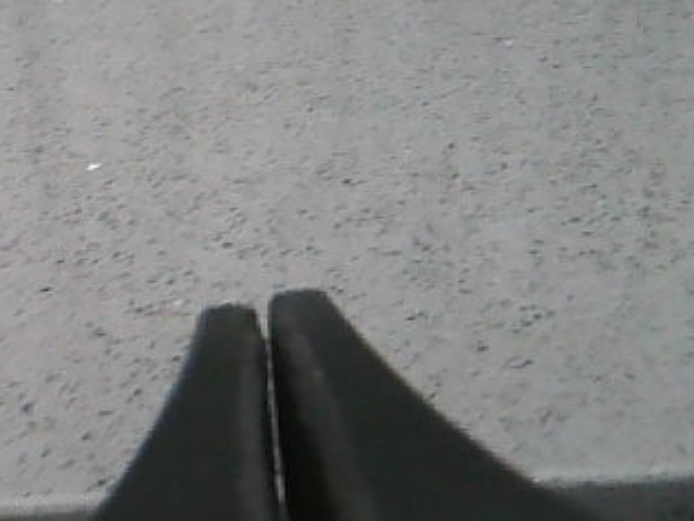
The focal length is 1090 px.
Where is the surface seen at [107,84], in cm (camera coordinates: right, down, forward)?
(-9.1, -6.7, 40.6)

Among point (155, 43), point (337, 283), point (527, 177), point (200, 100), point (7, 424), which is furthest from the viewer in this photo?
point (155, 43)

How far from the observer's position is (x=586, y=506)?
0.244 metres

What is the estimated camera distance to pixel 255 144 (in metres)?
0.363

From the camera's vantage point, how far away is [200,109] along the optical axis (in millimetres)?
387

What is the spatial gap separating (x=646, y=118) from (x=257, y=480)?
1.036 feet

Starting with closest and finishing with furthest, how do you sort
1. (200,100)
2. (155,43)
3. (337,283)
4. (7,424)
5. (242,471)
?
(242,471)
(7,424)
(337,283)
(200,100)
(155,43)

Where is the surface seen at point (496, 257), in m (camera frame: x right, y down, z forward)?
(0.040, -0.001, 0.307)

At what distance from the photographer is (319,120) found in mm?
376

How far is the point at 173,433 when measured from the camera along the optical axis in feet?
0.290

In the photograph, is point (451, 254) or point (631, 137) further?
point (631, 137)

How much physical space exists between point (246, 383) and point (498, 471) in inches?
0.95

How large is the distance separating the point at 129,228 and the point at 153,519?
24.9 cm

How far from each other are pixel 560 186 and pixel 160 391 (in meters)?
0.142

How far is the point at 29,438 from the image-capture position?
247 mm

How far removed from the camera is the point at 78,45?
0.440 meters

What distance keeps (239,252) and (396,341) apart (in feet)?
0.185

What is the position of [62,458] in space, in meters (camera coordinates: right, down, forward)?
(-0.062, 0.044, 0.242)

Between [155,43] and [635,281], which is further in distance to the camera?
[155,43]

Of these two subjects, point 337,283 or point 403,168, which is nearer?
point 337,283

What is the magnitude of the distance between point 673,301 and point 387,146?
0.106 metres

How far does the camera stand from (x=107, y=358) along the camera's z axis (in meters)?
0.269

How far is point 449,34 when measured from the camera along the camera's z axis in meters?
0.441
